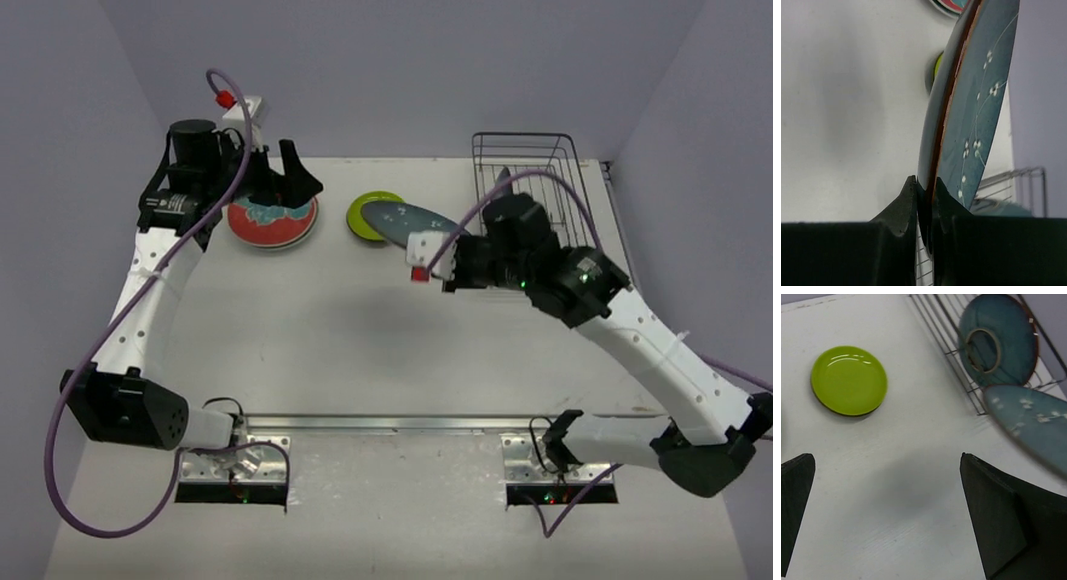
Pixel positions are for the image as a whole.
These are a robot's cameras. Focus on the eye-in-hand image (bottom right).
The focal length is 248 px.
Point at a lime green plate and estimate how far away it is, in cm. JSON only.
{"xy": [849, 379], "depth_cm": 50.1}
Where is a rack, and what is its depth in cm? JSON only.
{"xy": [945, 320], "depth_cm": 65.3}
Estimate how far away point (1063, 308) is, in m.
0.690
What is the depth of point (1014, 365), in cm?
46.8
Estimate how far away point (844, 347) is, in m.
0.504
